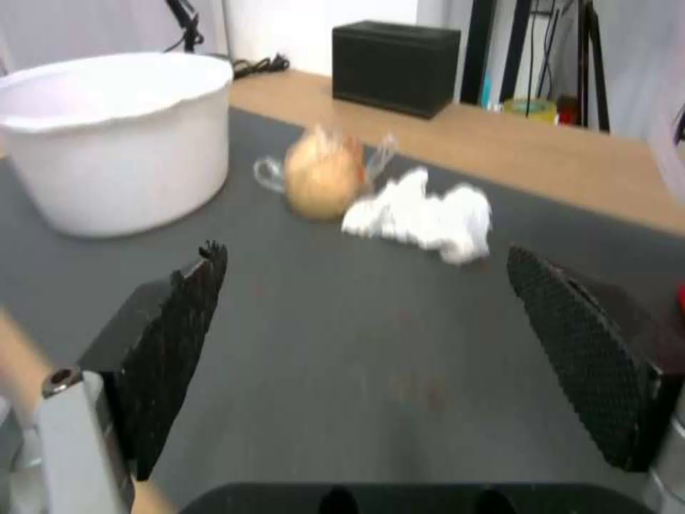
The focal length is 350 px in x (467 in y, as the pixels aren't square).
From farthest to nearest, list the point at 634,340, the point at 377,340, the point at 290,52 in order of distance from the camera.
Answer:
the point at 290,52
the point at 377,340
the point at 634,340

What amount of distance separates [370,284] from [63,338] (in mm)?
236

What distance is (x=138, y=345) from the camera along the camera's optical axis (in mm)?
76

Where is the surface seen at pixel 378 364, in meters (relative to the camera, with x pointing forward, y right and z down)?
(0.242, 0.024, 0.054)

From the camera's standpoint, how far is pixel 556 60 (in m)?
2.400

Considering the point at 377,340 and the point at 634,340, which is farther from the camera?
the point at 377,340

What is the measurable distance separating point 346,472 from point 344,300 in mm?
111

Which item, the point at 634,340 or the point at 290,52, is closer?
the point at 634,340

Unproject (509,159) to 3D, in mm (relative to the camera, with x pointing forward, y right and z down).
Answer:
(473, 226, -103)

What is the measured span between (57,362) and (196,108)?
0.186m

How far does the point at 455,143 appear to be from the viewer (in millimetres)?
508

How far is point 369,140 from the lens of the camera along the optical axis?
51.3 cm

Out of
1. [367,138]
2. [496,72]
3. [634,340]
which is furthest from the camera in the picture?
[496,72]

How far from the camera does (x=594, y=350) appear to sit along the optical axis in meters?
0.084

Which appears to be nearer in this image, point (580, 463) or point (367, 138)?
point (580, 463)

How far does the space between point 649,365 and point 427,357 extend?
0.179 meters

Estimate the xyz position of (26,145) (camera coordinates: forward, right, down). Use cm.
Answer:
(27.5, -25.3, -6.9)

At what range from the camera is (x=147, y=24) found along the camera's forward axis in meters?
1.044

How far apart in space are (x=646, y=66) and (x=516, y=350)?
9.232 ft

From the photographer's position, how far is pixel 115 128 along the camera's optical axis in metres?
0.275

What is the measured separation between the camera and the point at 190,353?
0.096 metres

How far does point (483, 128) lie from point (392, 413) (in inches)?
17.90

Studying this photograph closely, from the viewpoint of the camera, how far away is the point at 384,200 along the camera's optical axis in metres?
0.326
